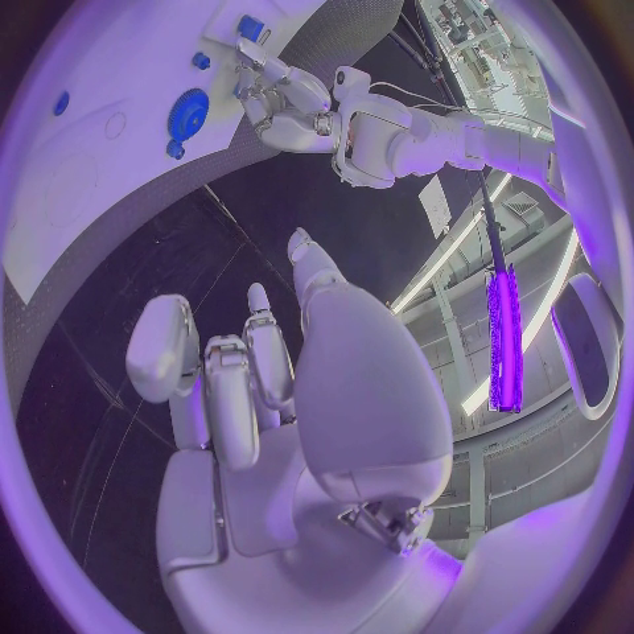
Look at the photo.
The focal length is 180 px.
Query: Give me the range from the camera to the point at <217, 309>.
Result: 755 mm
Query: Give me the range from the camera to the point at <468, 381>.
Result: 1486 mm
Query: Give me the range from the camera to the point at <443, 198>.
Result: 904 mm
Query: Give me the range from the camera to the point at <197, 300>.
Result: 695 mm
Query: Give me the range from the camera to the point at <186, 241>.
Result: 692 mm
